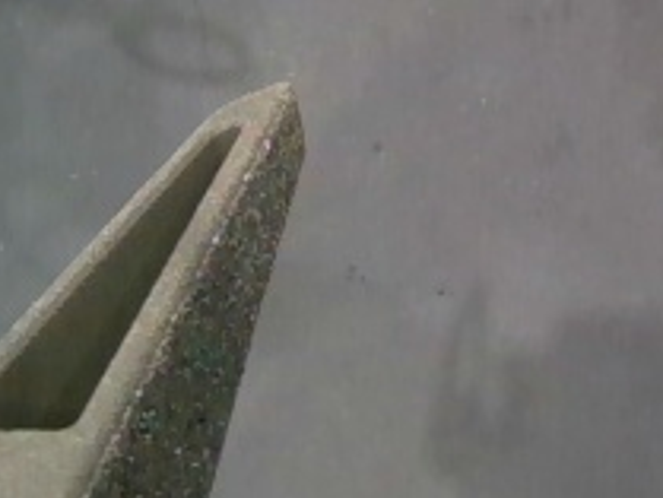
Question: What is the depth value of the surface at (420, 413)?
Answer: roughly 36.8cm

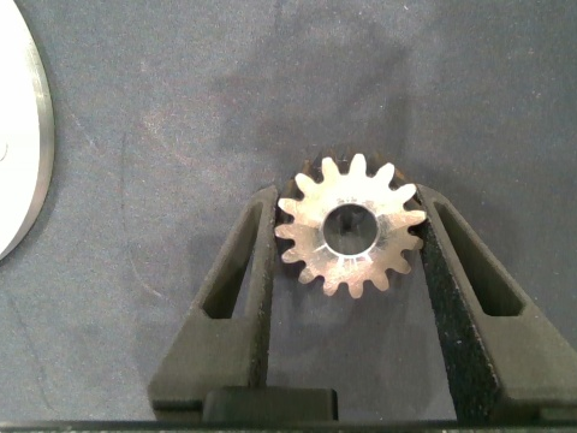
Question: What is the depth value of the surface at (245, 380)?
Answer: roughly 6.5cm

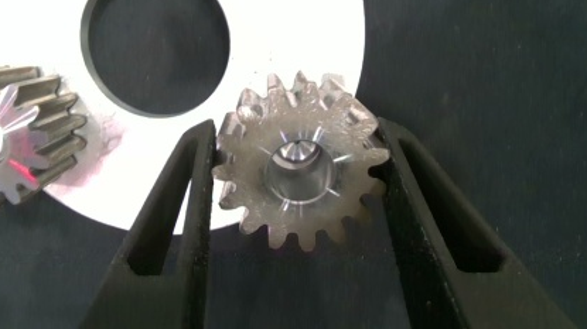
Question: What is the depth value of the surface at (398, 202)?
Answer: roughly 10.1cm

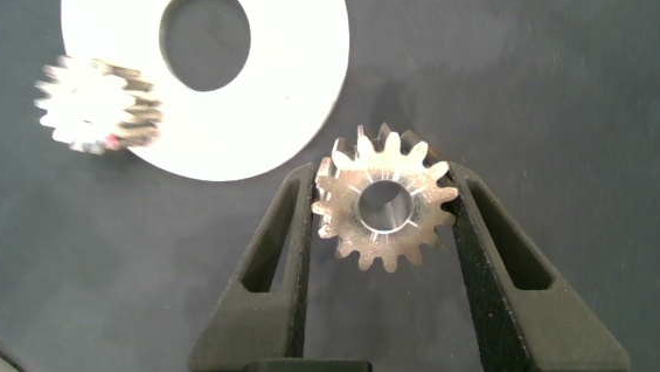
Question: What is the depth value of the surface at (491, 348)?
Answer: roughly 8.0cm

